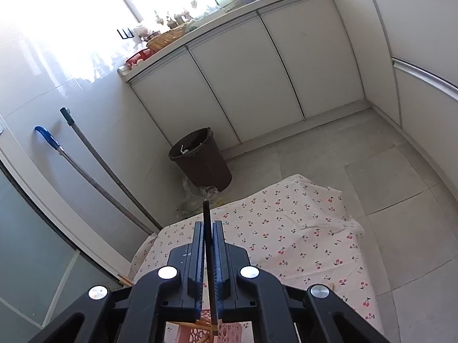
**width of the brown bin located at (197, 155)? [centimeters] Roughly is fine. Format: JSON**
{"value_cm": 21}

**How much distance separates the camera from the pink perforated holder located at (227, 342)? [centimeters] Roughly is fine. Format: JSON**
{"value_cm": 29}

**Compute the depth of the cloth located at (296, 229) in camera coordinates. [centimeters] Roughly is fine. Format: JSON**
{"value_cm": 46}

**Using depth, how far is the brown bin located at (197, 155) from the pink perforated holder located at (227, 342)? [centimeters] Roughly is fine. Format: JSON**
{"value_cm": 87}

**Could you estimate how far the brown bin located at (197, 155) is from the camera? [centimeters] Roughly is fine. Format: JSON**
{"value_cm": 107}

